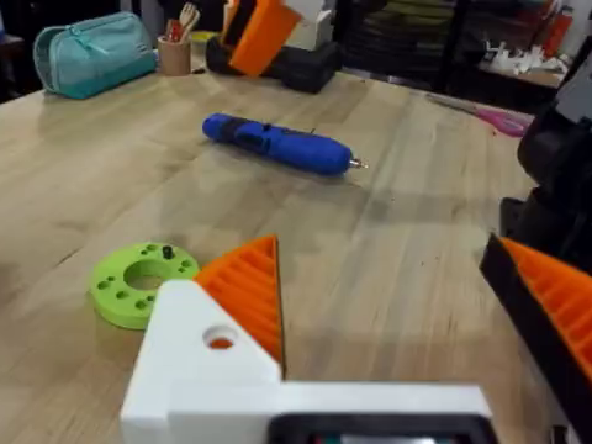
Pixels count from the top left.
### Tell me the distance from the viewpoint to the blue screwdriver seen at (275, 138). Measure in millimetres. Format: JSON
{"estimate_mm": 578}

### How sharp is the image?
The image is somewhat soft and grainy, with blur in places.

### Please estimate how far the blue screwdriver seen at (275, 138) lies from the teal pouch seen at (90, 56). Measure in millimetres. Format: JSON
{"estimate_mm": 342}

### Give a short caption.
A gripper with orange ribbed fingers reaches over a wooden table holding a blue tool and a green ring-shaped part.

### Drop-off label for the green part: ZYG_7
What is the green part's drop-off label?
ZYG_7

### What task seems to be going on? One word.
Manipulation

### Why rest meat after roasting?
To help it keep its juices

